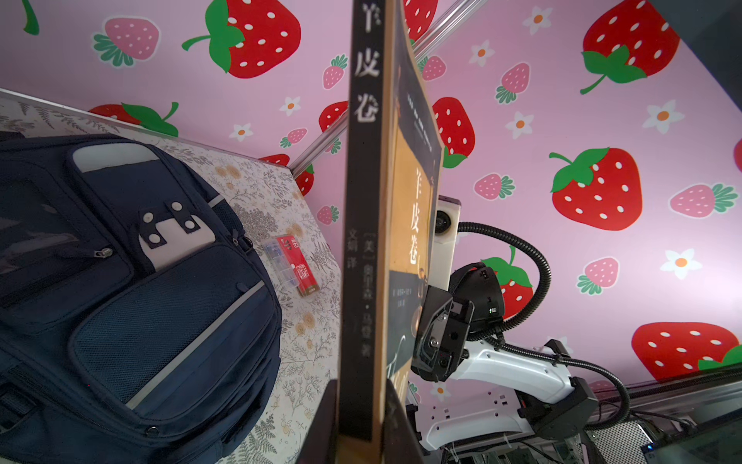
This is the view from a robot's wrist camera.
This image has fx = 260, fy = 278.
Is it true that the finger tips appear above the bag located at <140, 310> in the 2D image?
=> No
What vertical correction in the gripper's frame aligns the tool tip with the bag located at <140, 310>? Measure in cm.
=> Down by 12.2cm
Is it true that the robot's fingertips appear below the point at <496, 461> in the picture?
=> No
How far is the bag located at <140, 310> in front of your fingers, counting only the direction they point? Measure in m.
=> About 0.191m
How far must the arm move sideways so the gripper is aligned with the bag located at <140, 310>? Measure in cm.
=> Left by 26.6cm
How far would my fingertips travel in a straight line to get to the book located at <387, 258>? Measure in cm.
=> About 5.3cm
